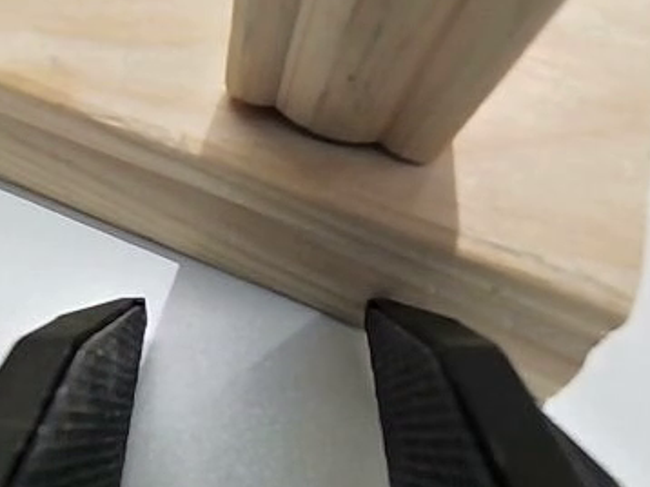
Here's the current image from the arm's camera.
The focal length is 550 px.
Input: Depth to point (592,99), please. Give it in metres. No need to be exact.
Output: 0.11 metres
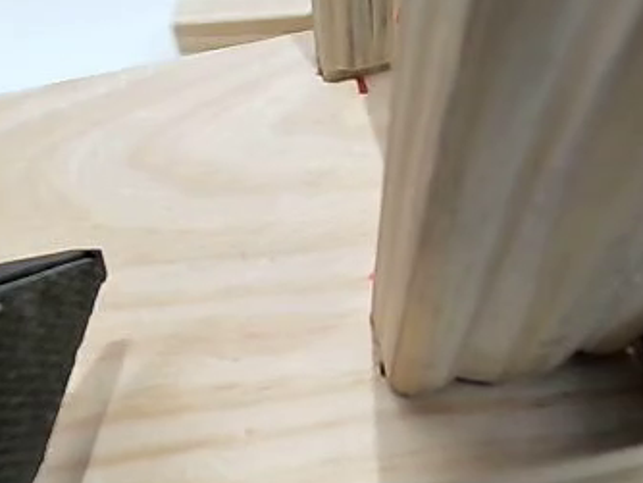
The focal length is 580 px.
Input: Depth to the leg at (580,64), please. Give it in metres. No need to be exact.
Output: 0.05 metres
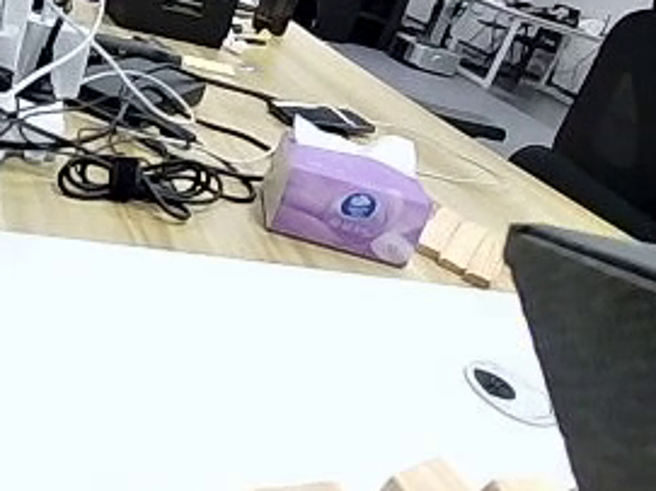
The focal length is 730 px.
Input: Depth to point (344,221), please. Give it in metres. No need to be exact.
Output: 0.62 metres
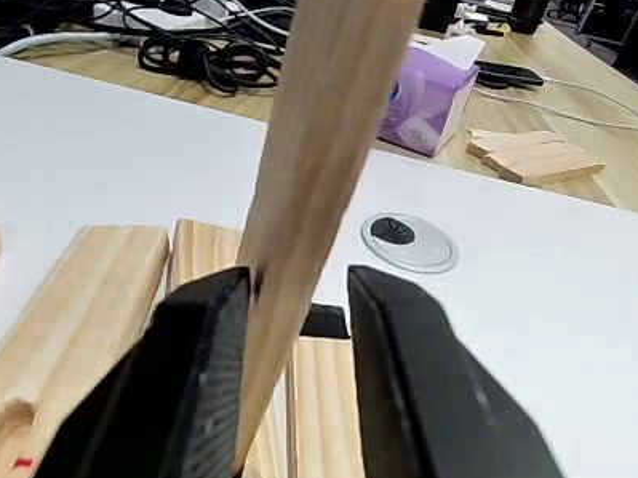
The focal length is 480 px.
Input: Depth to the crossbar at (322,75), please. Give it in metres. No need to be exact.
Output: 0.08 metres
